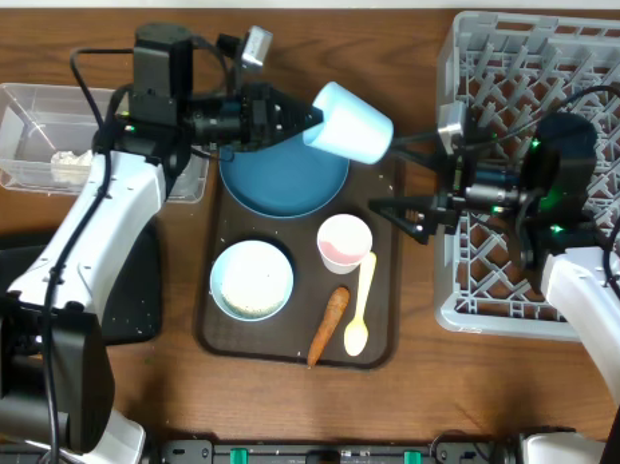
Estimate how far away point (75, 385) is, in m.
0.436
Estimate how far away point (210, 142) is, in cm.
67.7
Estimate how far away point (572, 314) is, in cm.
56.1
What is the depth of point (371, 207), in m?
0.683
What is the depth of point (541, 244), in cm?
59.6
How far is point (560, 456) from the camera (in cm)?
60.2
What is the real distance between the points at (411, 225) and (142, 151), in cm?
30.4
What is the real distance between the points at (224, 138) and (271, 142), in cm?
5.2
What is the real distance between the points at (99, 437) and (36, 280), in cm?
14.0
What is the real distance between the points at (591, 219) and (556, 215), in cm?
3.5
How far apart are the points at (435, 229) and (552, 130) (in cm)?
15.1
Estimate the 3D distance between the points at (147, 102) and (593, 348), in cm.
47.2
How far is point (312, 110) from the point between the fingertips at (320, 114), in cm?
1.4
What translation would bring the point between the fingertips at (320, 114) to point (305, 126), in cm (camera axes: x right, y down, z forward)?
-1.8, 1.6, -1.3
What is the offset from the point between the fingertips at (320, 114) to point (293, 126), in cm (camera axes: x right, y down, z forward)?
-3.2, 1.7, -2.1
